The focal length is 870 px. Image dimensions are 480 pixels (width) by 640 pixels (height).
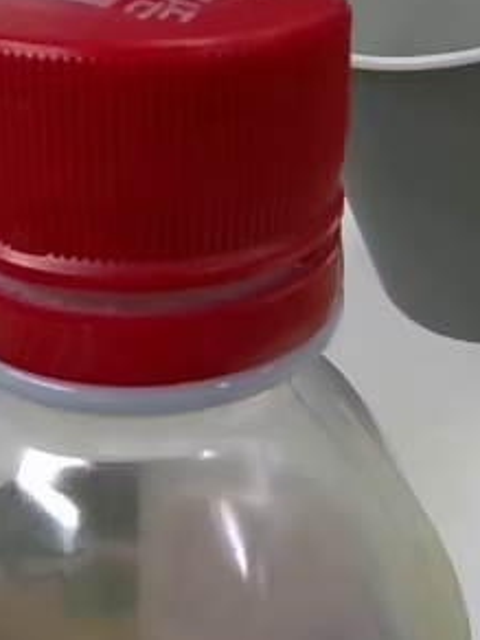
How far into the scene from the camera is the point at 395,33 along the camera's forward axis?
0.549m

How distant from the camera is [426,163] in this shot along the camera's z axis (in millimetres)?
418

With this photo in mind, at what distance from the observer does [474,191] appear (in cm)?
42.7

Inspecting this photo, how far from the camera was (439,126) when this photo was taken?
39.3 centimetres

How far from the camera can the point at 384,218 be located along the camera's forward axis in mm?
480

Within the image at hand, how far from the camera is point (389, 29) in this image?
54.5cm

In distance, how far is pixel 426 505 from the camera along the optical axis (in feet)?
1.603
